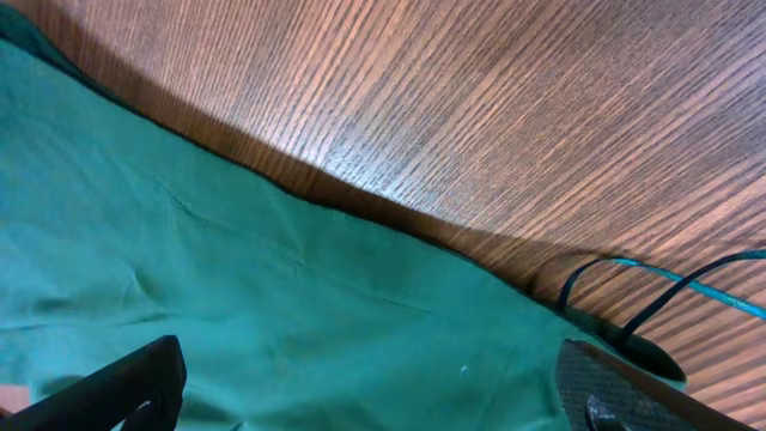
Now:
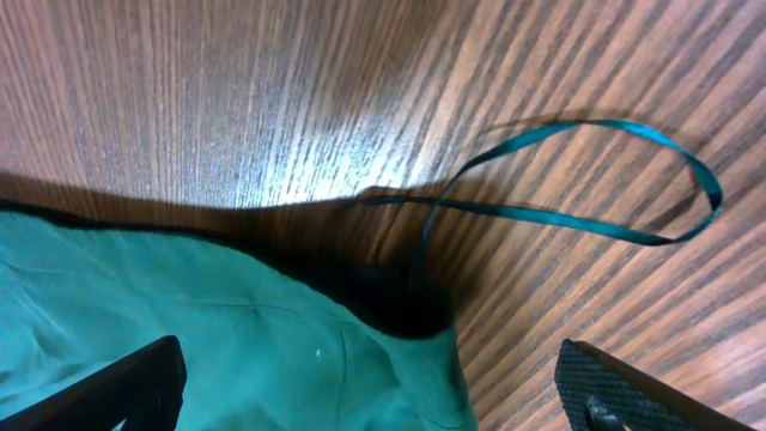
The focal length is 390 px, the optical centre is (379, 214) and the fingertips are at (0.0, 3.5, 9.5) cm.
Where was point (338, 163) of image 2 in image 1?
[596, 220]
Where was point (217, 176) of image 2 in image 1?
[469, 194]
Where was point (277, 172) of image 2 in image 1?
[532, 211]
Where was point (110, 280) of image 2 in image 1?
[288, 250]
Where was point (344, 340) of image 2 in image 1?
[509, 364]
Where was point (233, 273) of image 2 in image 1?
[439, 281]
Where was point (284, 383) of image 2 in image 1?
[403, 387]
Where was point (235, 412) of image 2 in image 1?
[325, 403]
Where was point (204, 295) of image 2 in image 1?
[383, 289]
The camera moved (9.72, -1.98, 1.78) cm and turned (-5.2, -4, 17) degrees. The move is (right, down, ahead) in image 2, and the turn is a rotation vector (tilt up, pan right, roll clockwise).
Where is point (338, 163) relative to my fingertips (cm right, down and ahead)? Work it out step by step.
In image 1: (596, 220)
Lens distortion: small
With the camera's turn undone = (596, 220) rotated by (5.2, 4, -17) degrees = (622, 113)
Disparity in x = 622 - 338 = 284 px
Pixels from centre = 622 - 379 = 243 px
Depth = (focal length × move right - pixels from centre × move ahead) / disparity = (390 × 9.72 - 243 × 1.78) / 284 = (3790.8 - 432.54) / 284 = 3358.26 / 284 = 11.8 cm
Right of the camera = (x - centre x) × depth / focal length = (338 - 379) × 11.8 / 390 = -1.2 cm
Down from the camera = (y - centre y) × depth / focal length = (163 - 214) × 11.8 / 390 = -1.5 cm
From the fingertips = (right, down, depth) - fingertips = (-1.2, -1.5, 11.8) - (0.0, 3.5, 9.5) = (-1.2, -5.0, 2.3) cm
If I closed now, would that point be between the fingertips? no
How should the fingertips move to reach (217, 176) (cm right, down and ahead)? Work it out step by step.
In image 1: (469, 194)
Lens distortion: small
With the camera's turn undone = (469, 194) rotated by (5.2, 4, -17) degrees = (484, 128)
Disparity in x = 484 - 217 = 267 px
Pixels from centre = 484 - 379 = 105 px
Depth = (focal length × move right - pixels from centre × move ahead) / disparity = (390 × 9.72 - 105 × 1.78) / 267 = (3790.8 - 186.9) / 267 = 3603.9 / 267 = 13.5 cm
Right of the camera = (x - centre x) × depth / focal length = (217 - 379) × 13.5 / 390 = -5.6 cm
Down from the camera = (y - centre y) × depth / focal length = (176 - 214) × 13.5 / 390 = -1.3 cm
From the fingertips = (right, down, depth) - fingertips = (-5.6, -1.3, 13.5) - (0.0, 3.5, 9.5) = (-5.6, -4.8, 4.0) cm
If I closed now, would that point be between the fingertips? no
